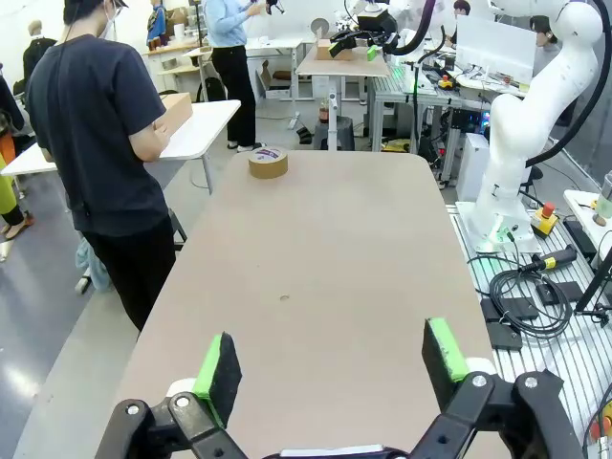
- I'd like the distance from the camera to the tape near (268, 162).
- 91.1 centimetres.
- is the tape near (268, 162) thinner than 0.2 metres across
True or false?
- True.
